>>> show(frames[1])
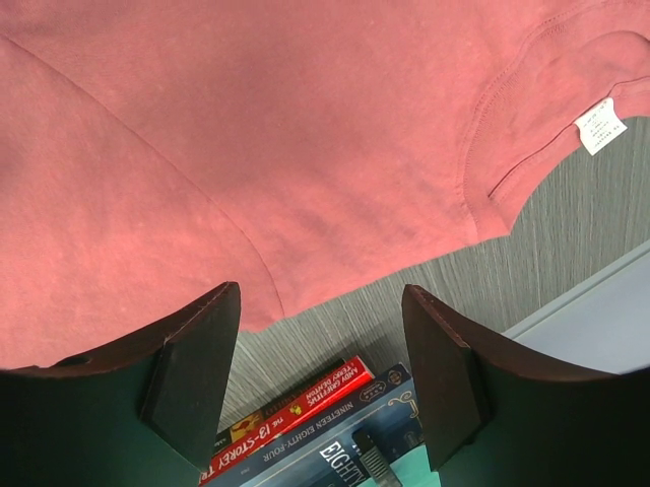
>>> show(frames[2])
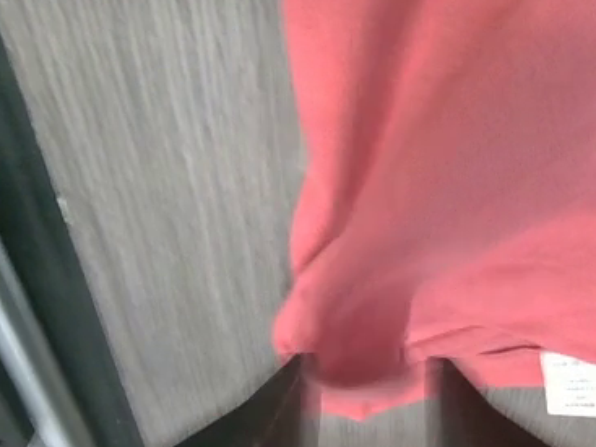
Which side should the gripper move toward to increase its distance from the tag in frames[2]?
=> left
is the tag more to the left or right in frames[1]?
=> right
